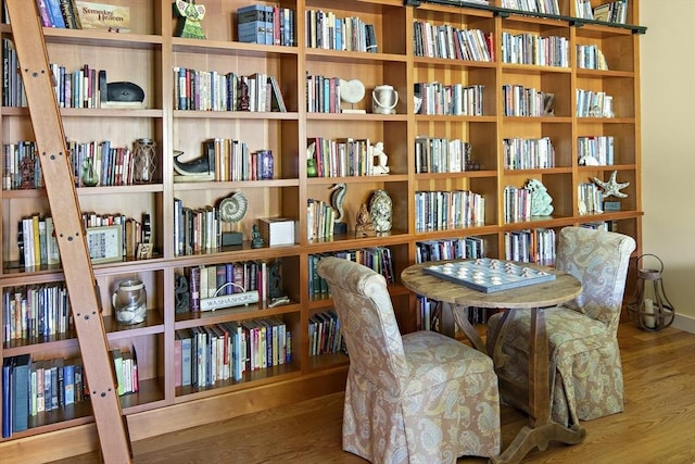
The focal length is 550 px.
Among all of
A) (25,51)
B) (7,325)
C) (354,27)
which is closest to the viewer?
(25,51)

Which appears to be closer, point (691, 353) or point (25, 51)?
point (25, 51)

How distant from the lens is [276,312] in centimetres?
284

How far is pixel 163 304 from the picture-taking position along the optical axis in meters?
2.63

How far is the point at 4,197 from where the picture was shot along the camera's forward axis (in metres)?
2.29

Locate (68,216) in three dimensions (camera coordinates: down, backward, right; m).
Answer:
(-0.06, -2.06, -1.03)

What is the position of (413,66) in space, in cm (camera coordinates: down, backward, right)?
(-94, -314, 37)

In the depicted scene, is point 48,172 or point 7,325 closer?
point 48,172

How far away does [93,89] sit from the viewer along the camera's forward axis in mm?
2523

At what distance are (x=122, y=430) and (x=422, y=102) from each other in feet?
7.74

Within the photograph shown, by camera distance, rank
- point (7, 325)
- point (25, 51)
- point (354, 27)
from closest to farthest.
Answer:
point (25, 51) → point (7, 325) → point (354, 27)

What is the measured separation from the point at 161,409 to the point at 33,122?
4.55ft

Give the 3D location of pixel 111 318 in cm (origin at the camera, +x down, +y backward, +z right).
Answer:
(42, -268, -114)

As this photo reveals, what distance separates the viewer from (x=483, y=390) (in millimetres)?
2266

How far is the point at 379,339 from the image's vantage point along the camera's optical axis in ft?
6.79

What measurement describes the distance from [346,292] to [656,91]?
3153 mm

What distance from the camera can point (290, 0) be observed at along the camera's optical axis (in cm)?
288

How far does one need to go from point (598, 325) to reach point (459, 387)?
0.91 m

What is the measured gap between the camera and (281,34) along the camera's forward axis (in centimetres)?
285

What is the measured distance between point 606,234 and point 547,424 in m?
1.05

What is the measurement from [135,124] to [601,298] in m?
2.47

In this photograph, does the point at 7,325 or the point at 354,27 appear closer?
the point at 7,325

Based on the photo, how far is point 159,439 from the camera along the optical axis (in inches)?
100
